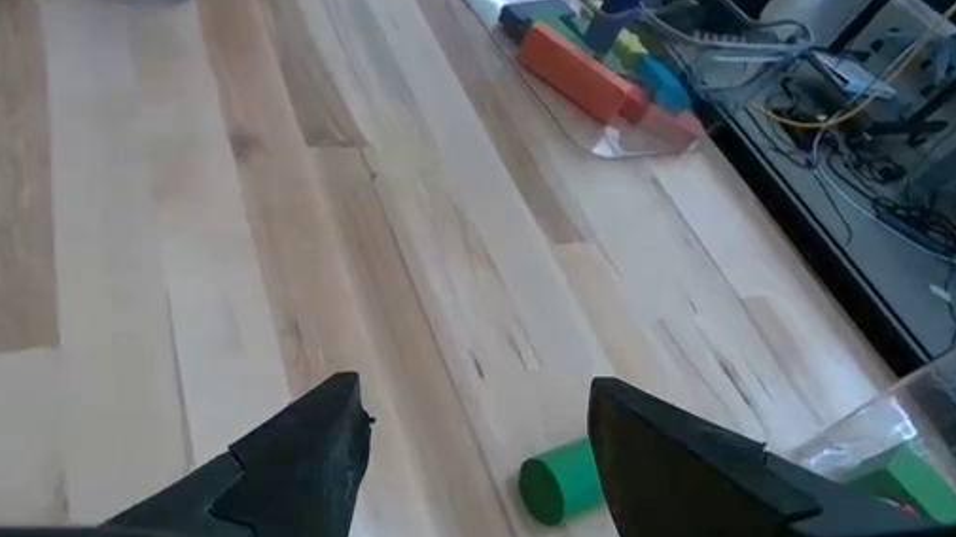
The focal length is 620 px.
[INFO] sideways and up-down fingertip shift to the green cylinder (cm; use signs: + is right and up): [+4.5, -10.4]
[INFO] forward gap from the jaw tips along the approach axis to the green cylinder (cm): 11.5
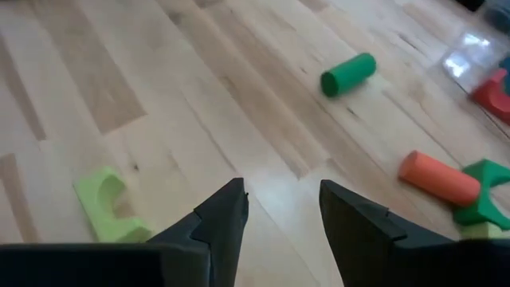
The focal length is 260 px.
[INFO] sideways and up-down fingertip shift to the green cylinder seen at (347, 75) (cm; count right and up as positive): [+8.5, +2.8]
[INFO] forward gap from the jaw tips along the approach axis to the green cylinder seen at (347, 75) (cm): 19.3
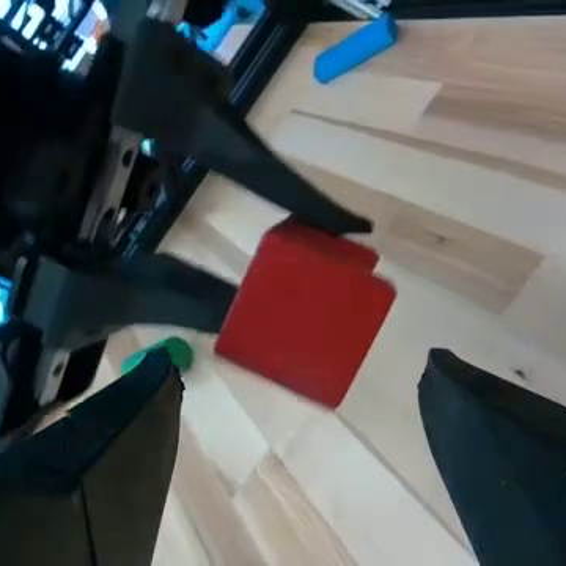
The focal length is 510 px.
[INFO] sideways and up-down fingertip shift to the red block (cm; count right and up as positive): [+0.2, +1.7]
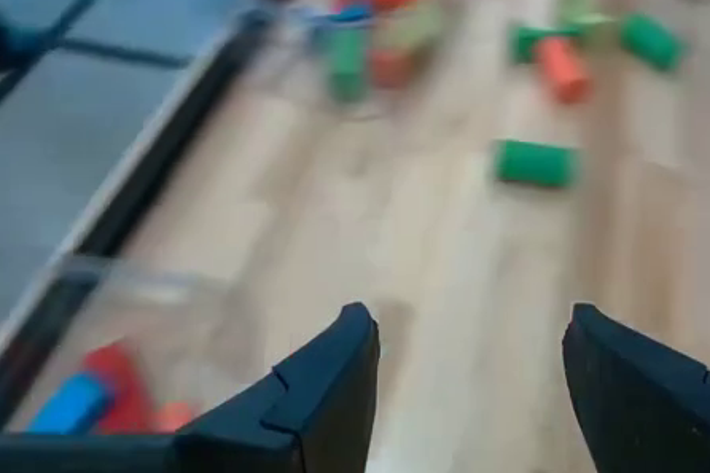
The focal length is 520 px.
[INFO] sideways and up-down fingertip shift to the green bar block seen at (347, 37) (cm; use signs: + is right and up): [-7.7, +7.1]
